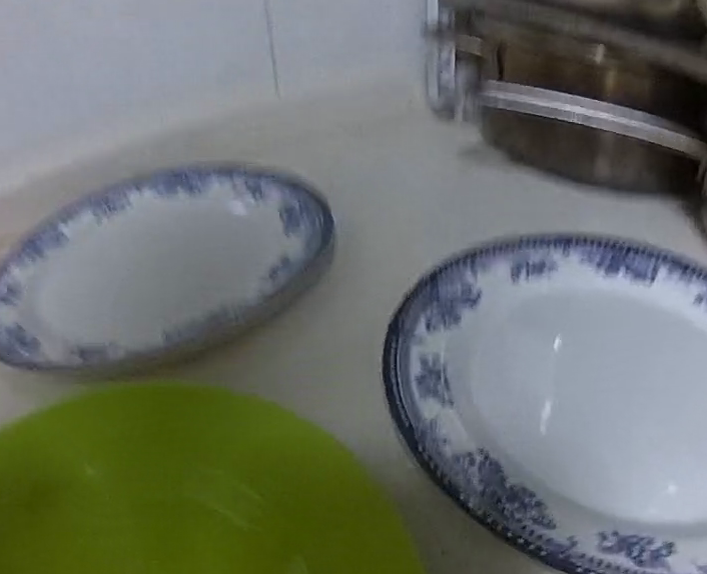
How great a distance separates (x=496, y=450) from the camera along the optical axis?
0.229m

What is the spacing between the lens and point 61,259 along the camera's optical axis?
1.269 ft

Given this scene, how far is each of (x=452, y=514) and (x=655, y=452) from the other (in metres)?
0.091

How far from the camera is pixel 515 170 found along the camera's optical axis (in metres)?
0.432

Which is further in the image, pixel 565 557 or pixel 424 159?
pixel 424 159

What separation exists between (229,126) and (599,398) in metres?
0.329

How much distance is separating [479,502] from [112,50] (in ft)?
1.235

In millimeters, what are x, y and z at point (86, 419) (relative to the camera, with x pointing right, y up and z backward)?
(-108, -49, -229)

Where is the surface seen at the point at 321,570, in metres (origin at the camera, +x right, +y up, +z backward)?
(-0.010, -0.088, -0.178)

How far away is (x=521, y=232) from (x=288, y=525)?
0.776 ft

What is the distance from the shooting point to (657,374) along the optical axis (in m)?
0.260

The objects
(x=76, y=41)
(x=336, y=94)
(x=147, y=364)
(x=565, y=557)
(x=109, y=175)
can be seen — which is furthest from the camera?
(x=336, y=94)

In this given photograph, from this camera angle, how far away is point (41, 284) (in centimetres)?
36.6

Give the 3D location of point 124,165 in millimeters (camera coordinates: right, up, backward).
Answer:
(-163, 96, -427)

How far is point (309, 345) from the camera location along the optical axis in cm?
29.0

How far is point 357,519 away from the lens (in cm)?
18.9

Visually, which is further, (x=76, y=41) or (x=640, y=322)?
(x=76, y=41)

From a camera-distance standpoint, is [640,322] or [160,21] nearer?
[640,322]

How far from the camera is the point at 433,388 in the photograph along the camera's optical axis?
0.251 metres

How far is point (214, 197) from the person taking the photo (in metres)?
0.420

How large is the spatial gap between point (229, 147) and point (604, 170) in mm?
268

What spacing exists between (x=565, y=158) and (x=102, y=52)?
321mm

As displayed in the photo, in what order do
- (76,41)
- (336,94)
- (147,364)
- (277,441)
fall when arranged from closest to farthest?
(277,441) < (147,364) < (76,41) < (336,94)
